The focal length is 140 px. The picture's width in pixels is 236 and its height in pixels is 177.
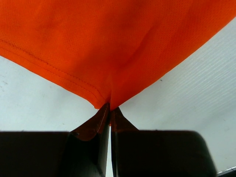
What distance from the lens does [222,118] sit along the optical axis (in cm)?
16.3

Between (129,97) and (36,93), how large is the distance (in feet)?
0.351

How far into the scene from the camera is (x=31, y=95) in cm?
16.6

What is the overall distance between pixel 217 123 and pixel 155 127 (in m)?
0.072

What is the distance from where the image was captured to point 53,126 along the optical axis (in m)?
0.194

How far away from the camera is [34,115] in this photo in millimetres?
185

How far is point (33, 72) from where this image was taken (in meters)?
0.146

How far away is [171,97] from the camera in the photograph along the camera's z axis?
152 mm

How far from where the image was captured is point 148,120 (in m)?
0.173

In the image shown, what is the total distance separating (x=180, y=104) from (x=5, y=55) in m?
0.185

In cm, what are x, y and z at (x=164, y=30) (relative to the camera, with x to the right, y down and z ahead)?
(3.8, -4.8, 11.2)

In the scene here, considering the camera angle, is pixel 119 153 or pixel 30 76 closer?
pixel 119 153

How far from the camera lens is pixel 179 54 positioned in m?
0.120

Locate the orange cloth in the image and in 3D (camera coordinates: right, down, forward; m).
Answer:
(111,44), at (-0.005, -0.040, 0.123)

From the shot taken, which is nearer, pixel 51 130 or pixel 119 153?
pixel 119 153

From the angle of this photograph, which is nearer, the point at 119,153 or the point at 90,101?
the point at 119,153

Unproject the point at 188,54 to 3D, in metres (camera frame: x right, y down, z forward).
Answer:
(0.061, -0.031, 0.121)

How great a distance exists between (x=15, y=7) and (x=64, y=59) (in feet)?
0.176
